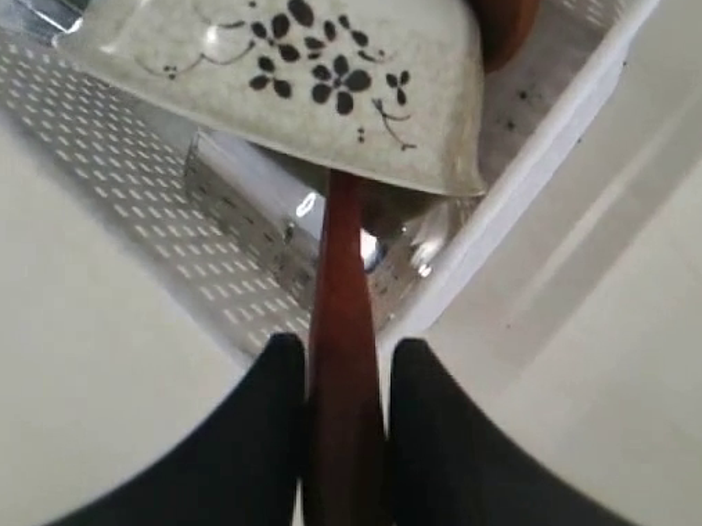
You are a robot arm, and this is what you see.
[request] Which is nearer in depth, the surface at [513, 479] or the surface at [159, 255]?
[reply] the surface at [513, 479]
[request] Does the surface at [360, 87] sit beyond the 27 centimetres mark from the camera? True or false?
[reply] false
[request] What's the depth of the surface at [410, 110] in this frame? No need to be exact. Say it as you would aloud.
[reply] fifteen centimetres
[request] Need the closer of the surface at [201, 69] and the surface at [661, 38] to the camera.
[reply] the surface at [201, 69]
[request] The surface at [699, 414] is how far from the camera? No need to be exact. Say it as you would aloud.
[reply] twenty-two centimetres
